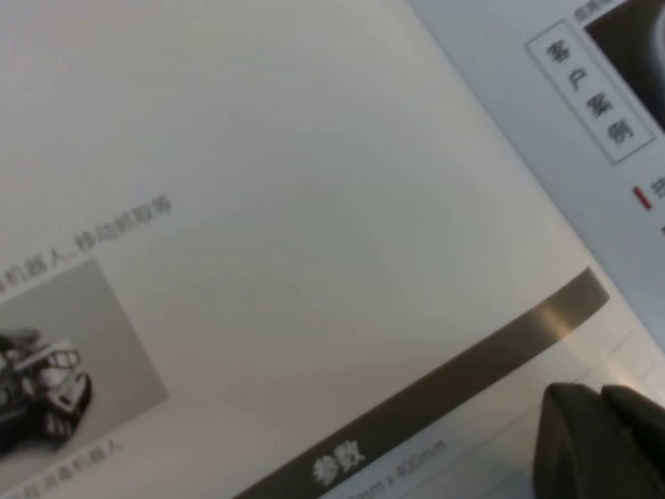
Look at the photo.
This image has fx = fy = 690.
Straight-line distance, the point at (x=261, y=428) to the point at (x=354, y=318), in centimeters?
About 2.9 centimeters, straight-line.
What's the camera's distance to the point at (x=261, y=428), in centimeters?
13.5 centimeters or so.
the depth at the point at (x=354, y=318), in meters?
Roughly 0.142 meters from the viewpoint.
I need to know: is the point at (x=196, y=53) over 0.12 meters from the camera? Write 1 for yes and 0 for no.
1
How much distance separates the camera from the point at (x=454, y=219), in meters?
0.152 meters or so.
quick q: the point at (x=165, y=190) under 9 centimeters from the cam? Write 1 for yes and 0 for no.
0
